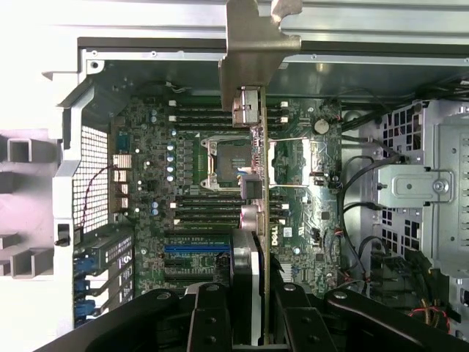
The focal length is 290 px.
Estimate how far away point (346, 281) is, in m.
0.397
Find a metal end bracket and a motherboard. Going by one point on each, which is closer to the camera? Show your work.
Metal end bracket: pixel (258, 47), depth: about 10.1 cm
Motherboard: pixel (183, 158), depth: about 39.2 cm
Comparison: 10.1 < 39.2
Answer: metal end bracket
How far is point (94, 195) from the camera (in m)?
0.317
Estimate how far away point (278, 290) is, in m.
0.108
